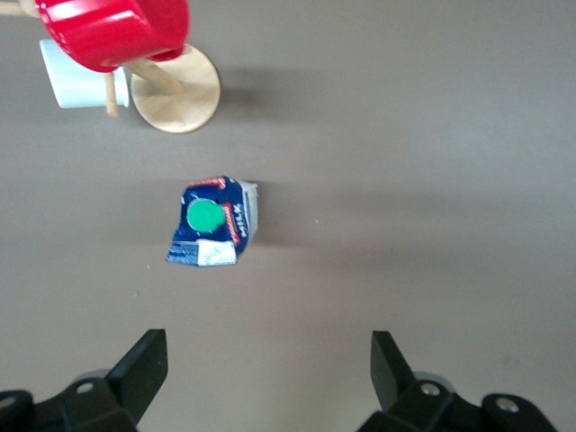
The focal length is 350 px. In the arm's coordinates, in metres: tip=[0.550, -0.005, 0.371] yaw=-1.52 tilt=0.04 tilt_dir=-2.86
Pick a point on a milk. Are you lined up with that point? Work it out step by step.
Milk: at (214, 234)
Spot straight below the gripper: (281, 228)
Offset right in the picture: about -0.062 m
Offset up in the picture: about 0.026 m
Picture right, in the arm's axes = (cos(yaw), sin(yaw)) = (cos(-1.52), sin(-1.52)) = (0.051, -0.999)
Picture up, in the arm's axes = (-sin(yaw), cos(yaw)) = (0.999, 0.051)
Move = offset right * picture right + offset up * picture up = -0.062 * (0.051, -0.999) + 0.026 * (0.999, 0.051) = (0.023, 0.063) m
Goal = tip + move = (0.550, -0.005) + (0.023, 0.063) = (0.573, 0.058) m
Distance to move = sqrt(0.023^2 + 0.063^2) = 0.067 m
Lined up (within 0.02 m)? 0.067 >= 0.02, so no
